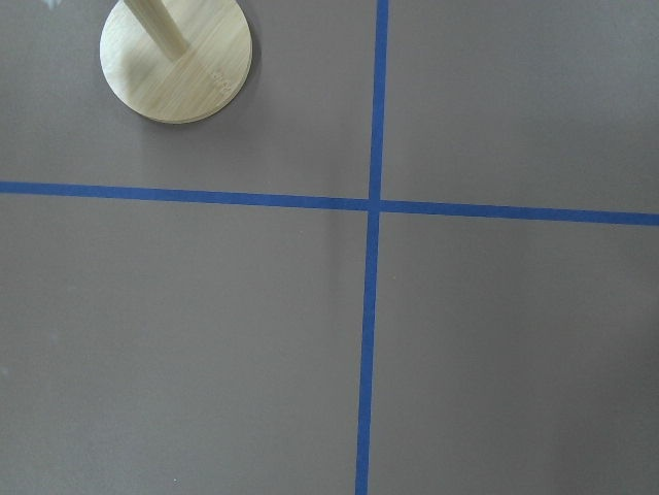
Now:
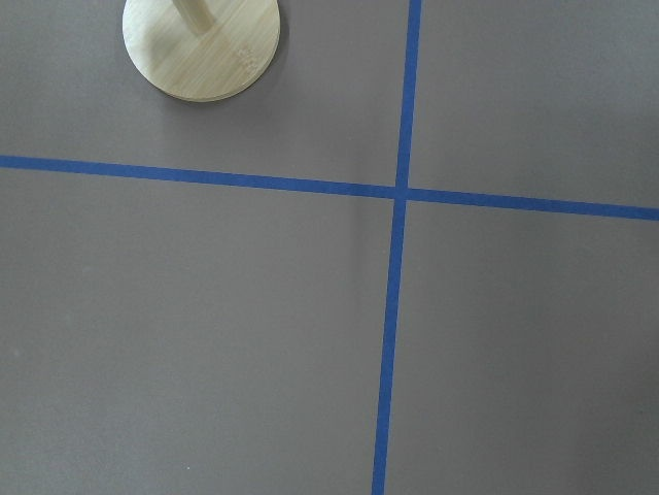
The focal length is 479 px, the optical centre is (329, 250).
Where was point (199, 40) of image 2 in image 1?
[173, 65]
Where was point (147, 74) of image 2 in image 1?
[125, 99]
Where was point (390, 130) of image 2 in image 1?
[362, 145]
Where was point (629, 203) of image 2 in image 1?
[596, 208]
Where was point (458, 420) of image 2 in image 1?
[437, 424]
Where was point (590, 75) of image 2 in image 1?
[553, 86]
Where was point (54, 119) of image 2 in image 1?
[36, 144]
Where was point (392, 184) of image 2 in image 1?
[366, 196]
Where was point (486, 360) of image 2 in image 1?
[462, 365]
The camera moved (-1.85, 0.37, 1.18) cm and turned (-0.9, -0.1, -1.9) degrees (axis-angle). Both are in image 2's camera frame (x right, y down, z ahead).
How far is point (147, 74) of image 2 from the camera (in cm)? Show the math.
Same point in image 1: (125, 99)
Lens distortion: small
Without the rotation = (125, 99) rotated by (0.9, 0.1, 1.9) degrees = (130, 84)
Parallax in x = 130 − 147 = -17 px
Pixels from centre = 130 − 329 = -199 px
Depth = (focal length × move right − pixels from centre × move ahead) / parallax = (479 × (-1.85) − (-199) × 1.18) / (-17) = (-886.15 − (-234.82)) / (-17) = -651.33 / (-17) = 38.3 cm
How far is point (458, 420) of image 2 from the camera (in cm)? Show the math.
Same point in image 1: (437, 424)
Lens distortion: small
Without the rotation = (437, 424) rotated by (0.9, 0.1, 1.9) degrees = (432, 419)
Parallax in x = 432 − 458 = -26 px
Pixels from centre = 432 − 329 = 103 px
Depth = (focal length × move right − pixels from centre × move ahead) / parallax = (479 × (-1.85) − 103 × 1.18) / (-26) = (-886.15 − 121.54) / (-26) = -1007.69 / (-26) = 38.8 cm
